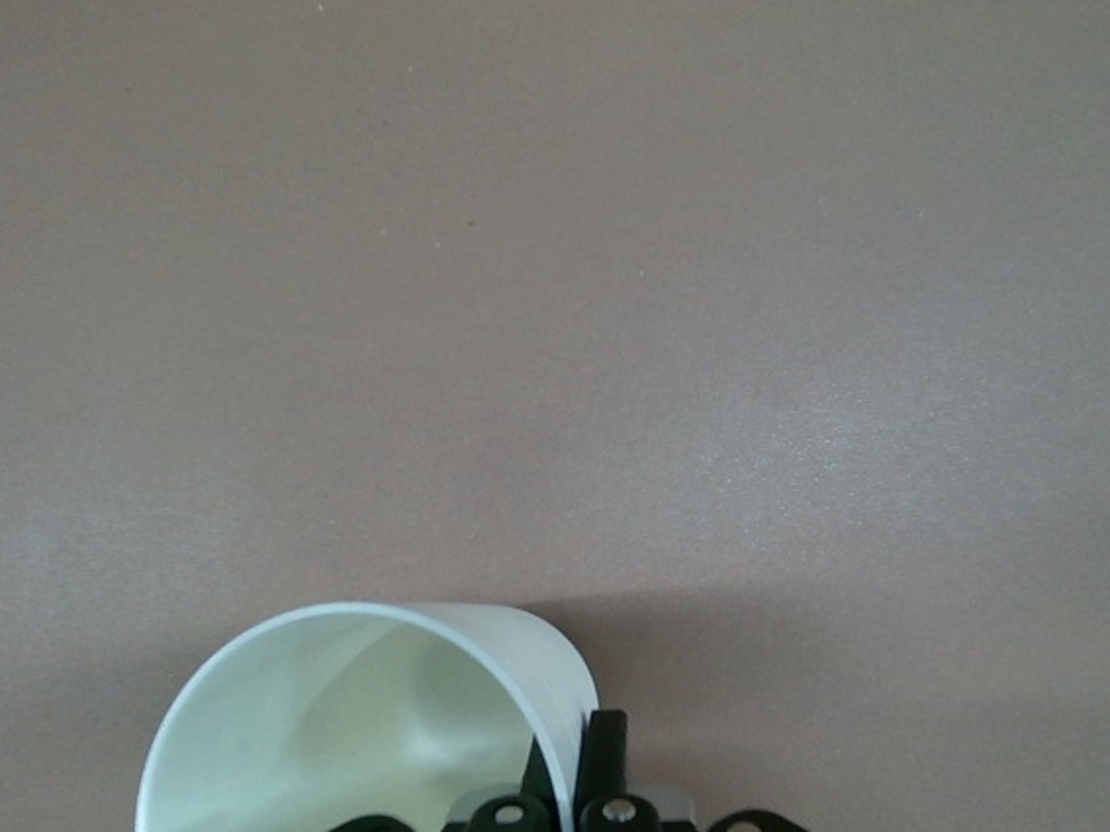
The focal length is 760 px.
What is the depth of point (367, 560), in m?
0.212
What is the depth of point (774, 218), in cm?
21.6
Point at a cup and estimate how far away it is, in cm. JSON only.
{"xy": [337, 713], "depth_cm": 17.2}
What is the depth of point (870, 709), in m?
0.200
